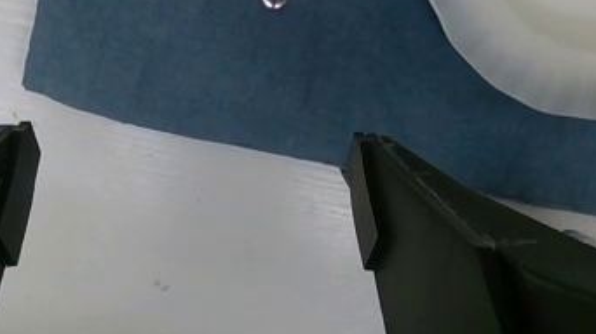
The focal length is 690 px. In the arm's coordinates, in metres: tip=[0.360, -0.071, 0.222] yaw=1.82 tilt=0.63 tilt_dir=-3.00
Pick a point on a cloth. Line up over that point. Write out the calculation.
Cloth: at (155, 37)
Going straight down, the gripper lands at: (176, 1)
Gap right in the picture ≈ -0.011 m
Gap up in the picture ≈ -0.018 m
Picture right, in the arm's axes = (cos(yaw), sin(yaw)) = (cos(1.82), sin(1.82)) = (-0.247, 0.969)
Picture up, in the arm's axes = (-sin(yaw), cos(yaw)) = (-0.969, -0.247)
Move = gap right × picture right + gap up × picture up = -0.011 × (-0.247, 0.969) + (-0.018) × (-0.969, -0.247) = (0.020, -0.006) m
Target = tip + move = (0.360, -0.071) + (0.020, -0.006) = (0.380, -0.077) m
Distance to move = √(0.020² + (-0.006)²) = 0.021 m
Lined up before the move (within 0.02 m)? 0.021 ≥ 0.02, so no
